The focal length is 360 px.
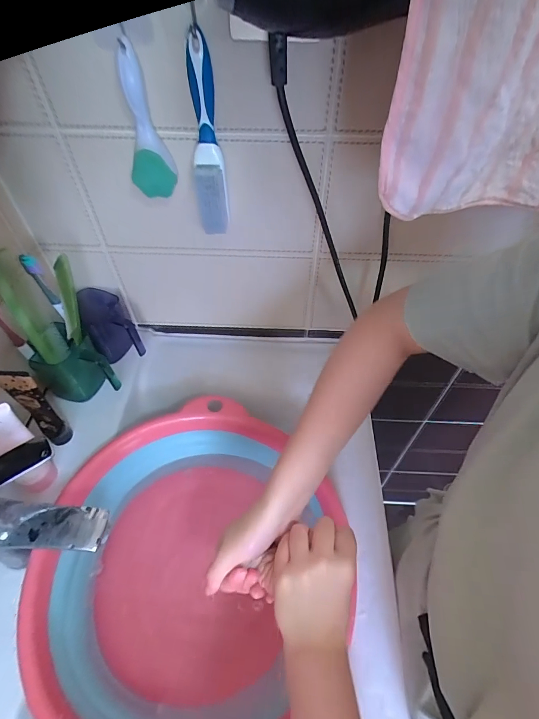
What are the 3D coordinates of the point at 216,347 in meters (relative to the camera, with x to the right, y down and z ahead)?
(-0.094, -0.021, 0.641)

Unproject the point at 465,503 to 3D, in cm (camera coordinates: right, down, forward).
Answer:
(14.1, 10.4, 26.0)

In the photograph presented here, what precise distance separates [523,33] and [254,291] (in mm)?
423

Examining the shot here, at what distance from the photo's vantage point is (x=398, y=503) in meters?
1.319

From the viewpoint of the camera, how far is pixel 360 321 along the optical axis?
0.366 meters

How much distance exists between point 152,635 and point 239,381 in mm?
365

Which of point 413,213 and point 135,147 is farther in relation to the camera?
point 135,147

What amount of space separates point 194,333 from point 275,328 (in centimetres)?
14.8

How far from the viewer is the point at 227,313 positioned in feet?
2.010

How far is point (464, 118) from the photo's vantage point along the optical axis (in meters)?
0.216

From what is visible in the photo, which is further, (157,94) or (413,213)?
(157,94)

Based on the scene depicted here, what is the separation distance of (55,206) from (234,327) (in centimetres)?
30.8

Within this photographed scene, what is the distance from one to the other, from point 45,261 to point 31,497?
330mm

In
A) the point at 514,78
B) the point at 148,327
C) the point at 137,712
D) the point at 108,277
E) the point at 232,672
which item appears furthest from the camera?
the point at 148,327

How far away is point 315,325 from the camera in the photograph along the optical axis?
0.625m

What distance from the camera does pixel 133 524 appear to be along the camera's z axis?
515mm

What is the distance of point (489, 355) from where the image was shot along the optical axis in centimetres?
27.5

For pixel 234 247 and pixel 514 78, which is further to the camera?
pixel 234 247

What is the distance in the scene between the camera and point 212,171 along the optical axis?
1.295 feet

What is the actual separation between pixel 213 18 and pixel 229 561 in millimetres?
496

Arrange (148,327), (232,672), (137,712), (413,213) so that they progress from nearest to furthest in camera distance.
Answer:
(413,213) → (137,712) → (232,672) → (148,327)

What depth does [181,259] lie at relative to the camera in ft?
1.739

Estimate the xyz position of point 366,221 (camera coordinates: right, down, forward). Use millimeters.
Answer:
(127, -180, 472)
